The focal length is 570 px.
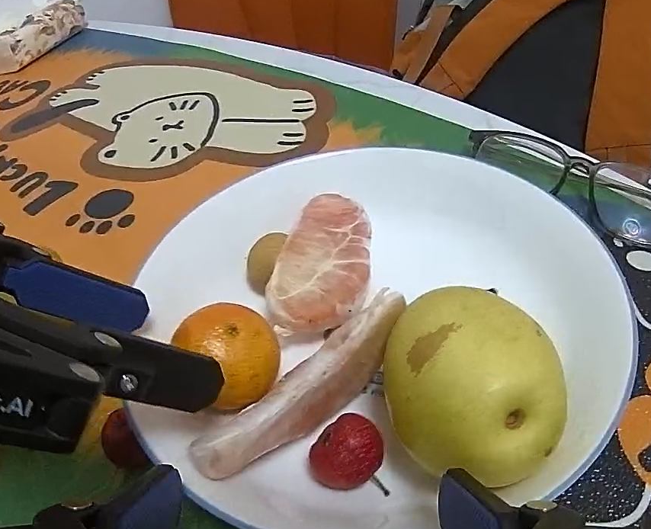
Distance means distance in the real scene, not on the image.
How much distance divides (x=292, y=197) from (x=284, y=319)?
3.17 inches

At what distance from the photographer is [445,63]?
60.5 centimetres

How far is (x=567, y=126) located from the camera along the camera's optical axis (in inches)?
20.61

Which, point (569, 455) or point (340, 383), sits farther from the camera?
point (340, 383)

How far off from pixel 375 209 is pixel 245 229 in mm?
65

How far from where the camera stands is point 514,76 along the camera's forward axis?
1.838 feet

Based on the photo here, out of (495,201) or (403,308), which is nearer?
(403,308)

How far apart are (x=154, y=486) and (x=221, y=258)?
16.4 centimetres

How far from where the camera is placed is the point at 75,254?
1.059 ft

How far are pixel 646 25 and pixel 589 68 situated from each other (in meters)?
0.084

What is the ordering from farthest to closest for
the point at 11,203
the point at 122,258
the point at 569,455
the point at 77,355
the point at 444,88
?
the point at 444,88 → the point at 11,203 → the point at 122,258 → the point at 569,455 → the point at 77,355

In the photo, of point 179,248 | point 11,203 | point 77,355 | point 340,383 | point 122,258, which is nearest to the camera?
point 77,355

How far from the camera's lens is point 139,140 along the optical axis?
1.370ft

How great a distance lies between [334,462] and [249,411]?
0.110ft

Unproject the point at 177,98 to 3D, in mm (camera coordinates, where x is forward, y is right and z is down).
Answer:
(467, -125, -146)

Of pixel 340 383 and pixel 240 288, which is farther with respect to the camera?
pixel 240 288

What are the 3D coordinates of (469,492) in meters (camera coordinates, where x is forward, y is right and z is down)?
(0.111, 0.031, 0.048)

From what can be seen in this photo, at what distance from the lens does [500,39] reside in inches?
22.74

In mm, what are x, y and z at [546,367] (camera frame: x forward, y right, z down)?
(159, 66, 29)

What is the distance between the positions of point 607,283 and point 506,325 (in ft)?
0.250

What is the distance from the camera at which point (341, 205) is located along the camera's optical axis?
0.268 metres

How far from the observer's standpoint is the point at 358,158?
0.290m

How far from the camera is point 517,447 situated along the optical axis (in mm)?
148
